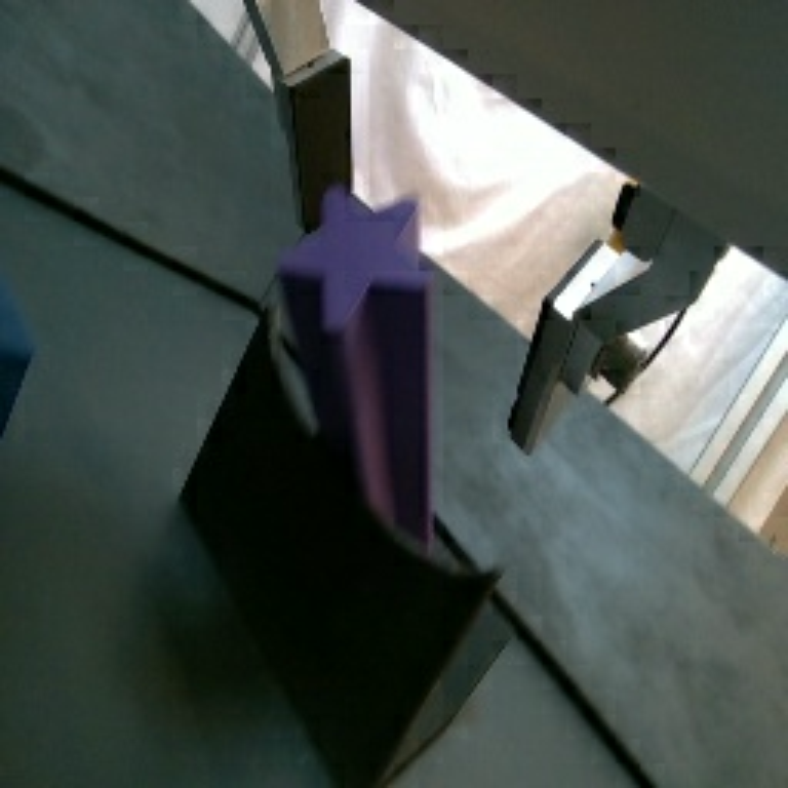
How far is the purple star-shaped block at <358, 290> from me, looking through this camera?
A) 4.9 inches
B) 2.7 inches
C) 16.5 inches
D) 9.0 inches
A
